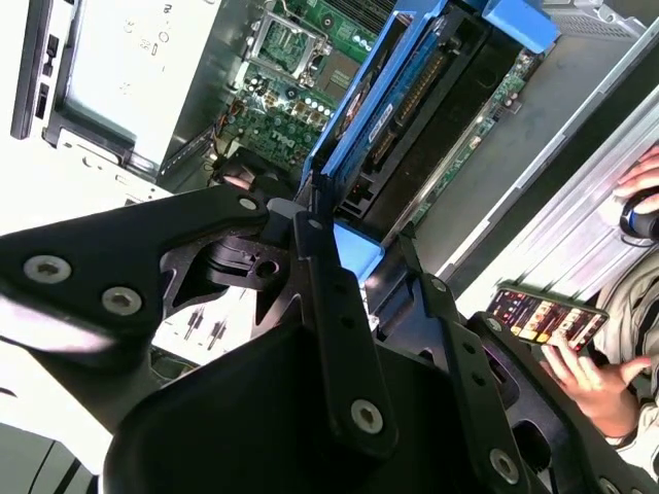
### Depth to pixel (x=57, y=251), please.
Roughly 69mm from the viewpoint.

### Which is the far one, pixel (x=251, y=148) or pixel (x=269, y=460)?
Pixel (x=251, y=148) lies farther out.

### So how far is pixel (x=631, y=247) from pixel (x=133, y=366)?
Approximately 589mm.

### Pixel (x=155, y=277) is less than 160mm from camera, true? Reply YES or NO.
YES

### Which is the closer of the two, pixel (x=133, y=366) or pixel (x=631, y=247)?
Pixel (x=133, y=366), by the look of it.

